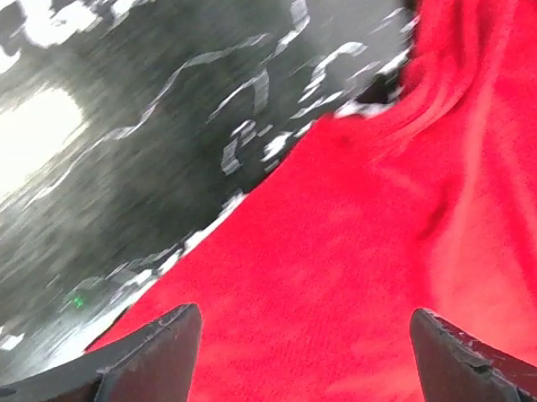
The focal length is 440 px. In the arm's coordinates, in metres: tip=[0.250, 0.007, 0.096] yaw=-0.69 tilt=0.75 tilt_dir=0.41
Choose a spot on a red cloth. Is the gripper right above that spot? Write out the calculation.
Red cloth: at (502, 202)
Where the gripper would land: (241, 265)
Gap right in the picture ≈ 0.170 m
Gap up in the picture ≈ 0.029 m
Picture right, in the arm's axes = (cos(yaw), sin(yaw)) = (cos(-0.69), sin(-0.69)) = (0.771, -0.637)
Picture up, in the arm's axes = (-sin(yaw), cos(yaw)) = (0.637, 0.771)
Move = gap right × picture right + gap up × picture up = 0.170 × (0.771, -0.637) + 0.029 × (0.637, 0.771) = (0.150, -0.086) m
Target = tip + move = (0.250, 0.007) + (0.150, -0.086) = (0.400, -0.079) m
Distance to move = √(0.150² + (-0.086)²) = 0.173 m
Lined up (within 0.02 m)? 0.173 ≥ 0.02, so no
